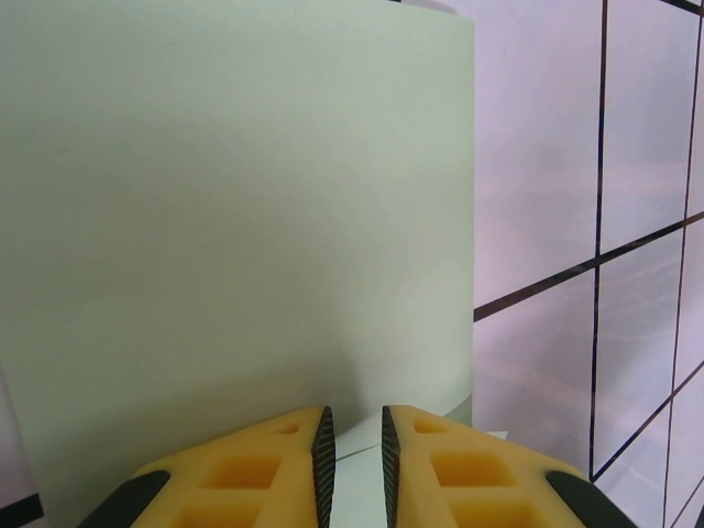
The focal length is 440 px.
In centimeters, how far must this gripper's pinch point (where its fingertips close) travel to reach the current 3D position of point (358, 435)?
0.9

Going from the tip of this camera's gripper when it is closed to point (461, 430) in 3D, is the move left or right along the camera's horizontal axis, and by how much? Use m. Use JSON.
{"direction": "right", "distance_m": 0.018}

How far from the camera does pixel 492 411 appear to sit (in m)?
0.135

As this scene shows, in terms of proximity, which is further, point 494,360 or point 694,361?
point 694,361

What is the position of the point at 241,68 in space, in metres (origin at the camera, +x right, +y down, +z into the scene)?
(-0.018, -0.033, 0.073)

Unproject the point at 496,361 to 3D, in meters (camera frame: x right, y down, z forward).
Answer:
(0.045, 0.029, 0.133)

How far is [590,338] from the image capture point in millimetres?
171

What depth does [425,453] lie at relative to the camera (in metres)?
0.068

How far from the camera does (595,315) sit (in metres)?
0.172

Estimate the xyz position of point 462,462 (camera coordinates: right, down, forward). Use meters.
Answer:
(0.018, 0.031, 0.069)

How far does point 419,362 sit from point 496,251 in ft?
0.135

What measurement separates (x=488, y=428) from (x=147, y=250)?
11.4 cm

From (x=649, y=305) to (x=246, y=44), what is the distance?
21.8 centimetres

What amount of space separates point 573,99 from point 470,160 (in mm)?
58

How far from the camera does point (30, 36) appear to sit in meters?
0.056

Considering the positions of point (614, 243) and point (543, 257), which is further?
point (614, 243)

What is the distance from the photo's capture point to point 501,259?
128 mm

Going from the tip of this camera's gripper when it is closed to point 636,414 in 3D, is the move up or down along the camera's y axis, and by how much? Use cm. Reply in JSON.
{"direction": "down", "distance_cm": 3.9}

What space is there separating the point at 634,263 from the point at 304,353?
0.169 metres

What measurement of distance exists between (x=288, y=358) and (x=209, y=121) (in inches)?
1.81

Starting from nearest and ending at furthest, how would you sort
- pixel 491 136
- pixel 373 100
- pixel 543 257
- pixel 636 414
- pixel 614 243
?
pixel 373 100, pixel 491 136, pixel 543 257, pixel 614 243, pixel 636 414

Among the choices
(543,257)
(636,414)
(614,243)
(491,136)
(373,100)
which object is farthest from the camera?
(636,414)

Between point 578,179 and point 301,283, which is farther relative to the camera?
point 578,179

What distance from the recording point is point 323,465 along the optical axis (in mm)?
82

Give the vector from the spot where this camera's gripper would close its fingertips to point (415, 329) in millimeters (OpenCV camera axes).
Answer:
(15, -19, 14)

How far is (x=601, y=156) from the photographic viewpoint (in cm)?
15.9

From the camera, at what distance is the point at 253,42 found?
7.4 centimetres
